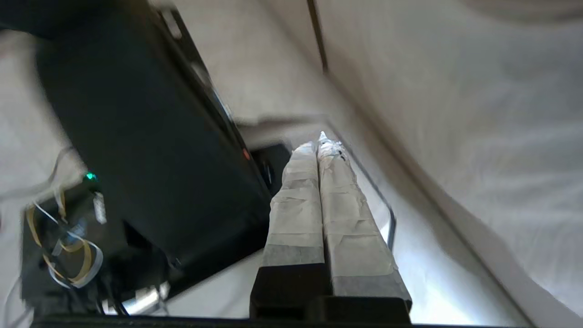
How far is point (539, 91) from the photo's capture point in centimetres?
26.5

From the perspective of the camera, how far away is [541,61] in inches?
10.53

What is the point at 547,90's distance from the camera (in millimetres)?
261

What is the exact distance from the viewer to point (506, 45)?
287 millimetres

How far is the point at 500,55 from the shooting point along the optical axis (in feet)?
0.948

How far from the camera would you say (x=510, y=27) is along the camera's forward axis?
11.33 inches
